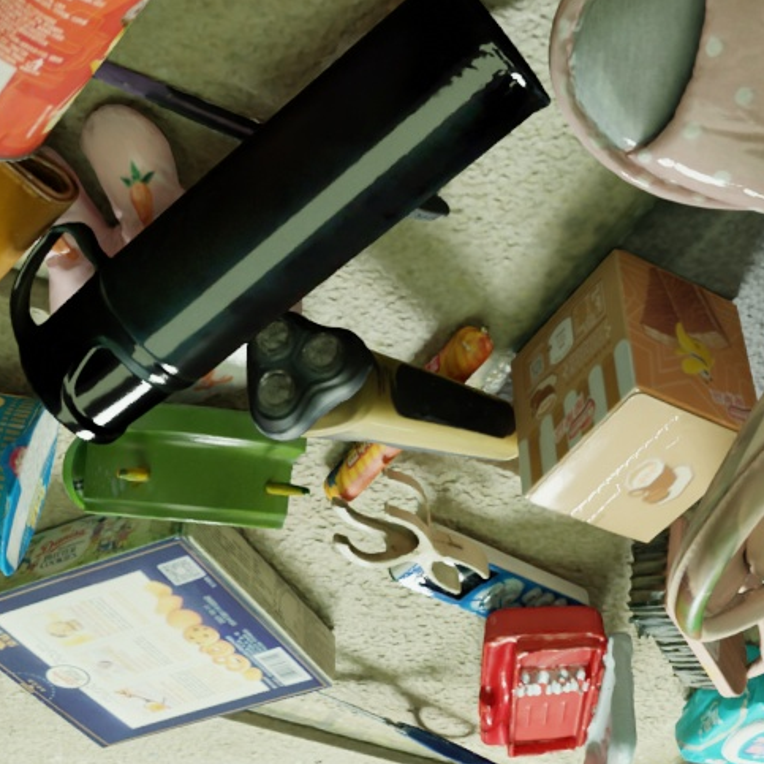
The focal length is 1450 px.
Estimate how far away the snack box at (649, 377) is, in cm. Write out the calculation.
Opposite edges: (686, 279), (568, 516)
Real span ≈ 13.0 cm
Span in the image = sqrt((686 - 568)^2 + (516 - 279)^2) = 265 px
Distance = focal length * real span / span in the image = 1450 * 13.0 / 265 = 71.1 cm
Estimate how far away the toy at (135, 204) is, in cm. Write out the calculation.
Opposite edges: (102, 104), (204, 389)
Real span ≈ 14.2 cm
Span in the image = sqrt((204 - 102)^2 + (389 - 104)^2) = 303 px
Distance = focal length * real span / span in the image = 1450 * 14.2 / 303 = 68.0 cm
